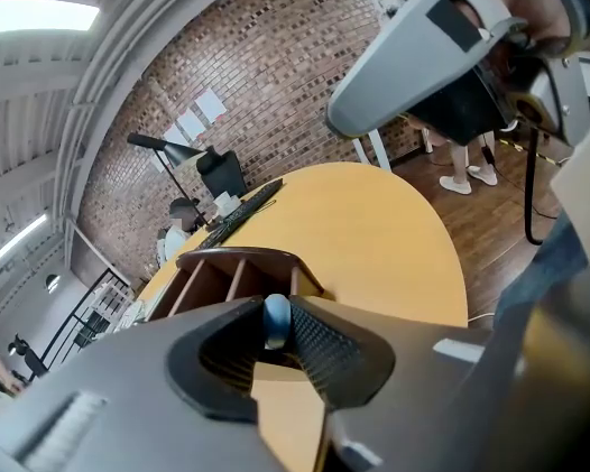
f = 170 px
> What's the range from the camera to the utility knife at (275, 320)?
0.10 m
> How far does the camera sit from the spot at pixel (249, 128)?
1.42 m
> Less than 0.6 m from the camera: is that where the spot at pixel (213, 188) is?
no
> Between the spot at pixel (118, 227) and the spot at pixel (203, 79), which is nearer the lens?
the spot at pixel (203, 79)
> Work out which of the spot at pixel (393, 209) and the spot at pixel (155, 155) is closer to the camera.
the spot at pixel (393, 209)
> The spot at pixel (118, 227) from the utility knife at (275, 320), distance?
3.86 m
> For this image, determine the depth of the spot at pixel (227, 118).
1.34 m
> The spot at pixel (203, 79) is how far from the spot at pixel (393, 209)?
1.96 m
